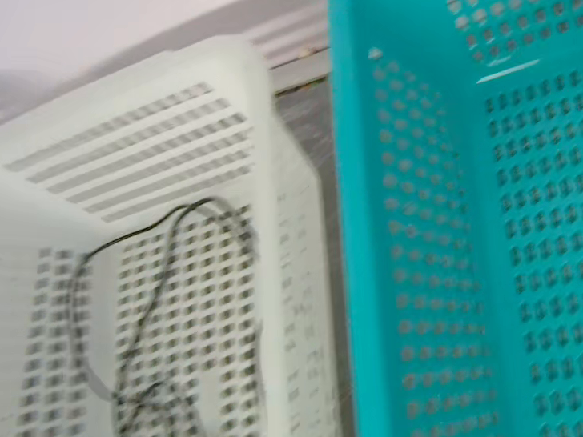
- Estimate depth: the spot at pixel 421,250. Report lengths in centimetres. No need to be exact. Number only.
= 25
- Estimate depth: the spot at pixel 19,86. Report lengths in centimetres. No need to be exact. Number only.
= 50
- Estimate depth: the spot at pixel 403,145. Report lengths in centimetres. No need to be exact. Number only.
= 26
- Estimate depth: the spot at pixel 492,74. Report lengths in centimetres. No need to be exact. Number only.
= 31
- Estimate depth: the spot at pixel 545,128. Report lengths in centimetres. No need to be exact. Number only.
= 29
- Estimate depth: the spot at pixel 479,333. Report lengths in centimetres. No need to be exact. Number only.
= 27
